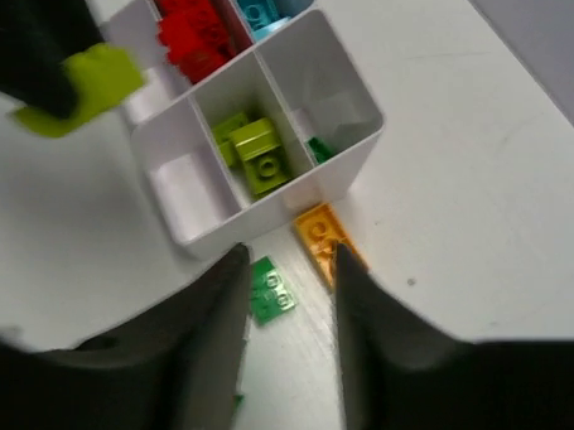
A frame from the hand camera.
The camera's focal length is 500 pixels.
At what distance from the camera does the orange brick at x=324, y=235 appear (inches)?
about 15.3 inches
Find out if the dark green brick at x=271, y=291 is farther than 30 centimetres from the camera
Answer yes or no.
yes
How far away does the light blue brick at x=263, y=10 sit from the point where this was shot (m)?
about 0.395 metres
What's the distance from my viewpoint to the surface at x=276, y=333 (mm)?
about 387 millimetres
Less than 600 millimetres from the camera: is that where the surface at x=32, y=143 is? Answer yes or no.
yes
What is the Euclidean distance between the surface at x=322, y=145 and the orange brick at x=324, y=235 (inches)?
about 2.9 inches
